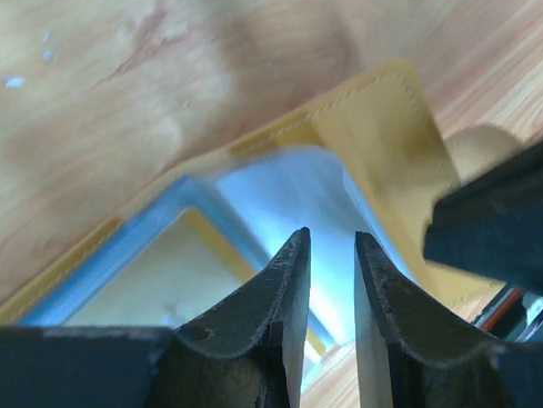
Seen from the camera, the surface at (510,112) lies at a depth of 0.223 m.
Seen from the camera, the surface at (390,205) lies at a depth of 0.156 m.
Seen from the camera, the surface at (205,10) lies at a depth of 0.148 m.
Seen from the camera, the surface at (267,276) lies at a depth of 0.106 m.
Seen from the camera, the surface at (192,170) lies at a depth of 0.152 m.
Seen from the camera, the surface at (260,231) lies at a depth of 0.157 m.
